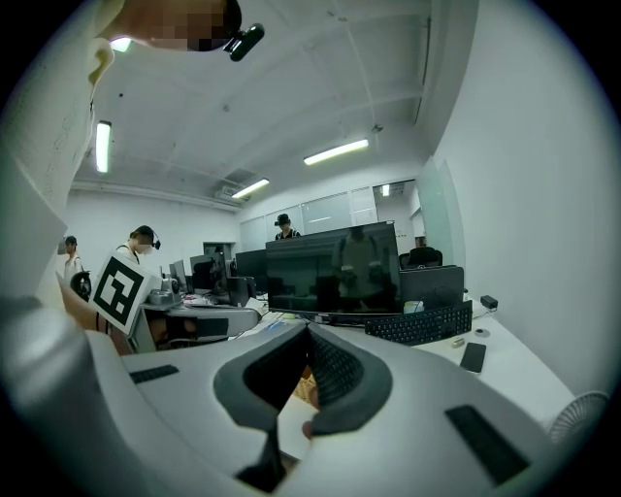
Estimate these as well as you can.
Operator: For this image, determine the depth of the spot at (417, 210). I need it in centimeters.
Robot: About 259.4 centimeters
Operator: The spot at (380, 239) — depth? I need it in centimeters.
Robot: About 52.7 centimeters
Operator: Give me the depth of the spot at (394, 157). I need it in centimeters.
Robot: About 253.8 centimeters
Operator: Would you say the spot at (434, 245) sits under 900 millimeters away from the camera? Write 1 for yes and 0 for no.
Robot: 0
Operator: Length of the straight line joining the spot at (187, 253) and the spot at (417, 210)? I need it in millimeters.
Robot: About 5678 millimeters
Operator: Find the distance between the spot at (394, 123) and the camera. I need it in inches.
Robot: About 94.9 inches
